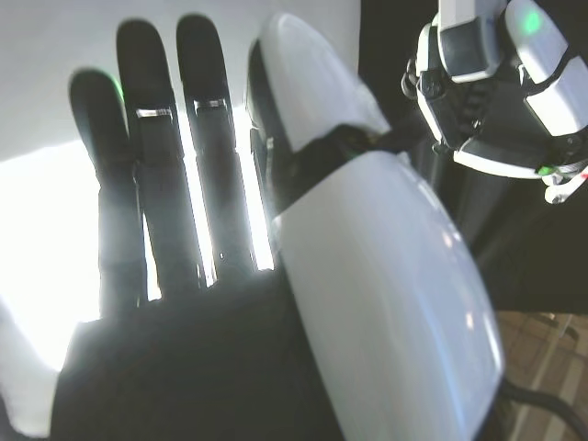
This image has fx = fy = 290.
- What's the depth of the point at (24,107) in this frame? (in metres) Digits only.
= 0.222
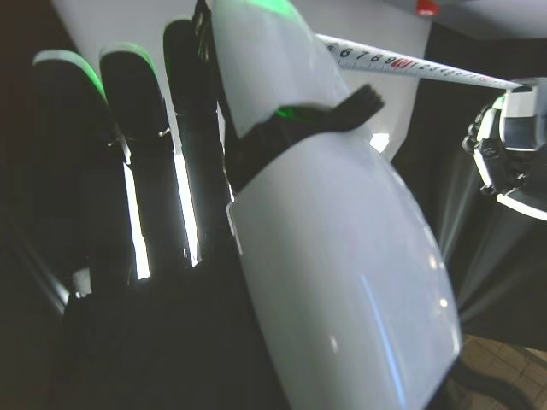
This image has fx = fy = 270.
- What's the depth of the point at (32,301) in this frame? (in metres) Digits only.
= 0.301
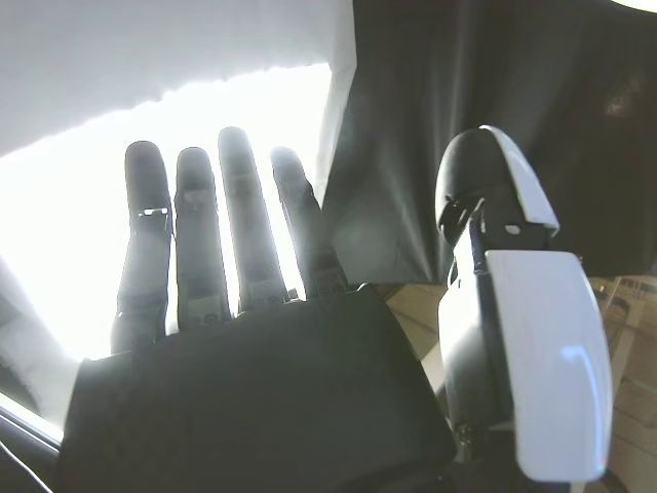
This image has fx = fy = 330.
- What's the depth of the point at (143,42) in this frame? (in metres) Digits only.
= 0.300
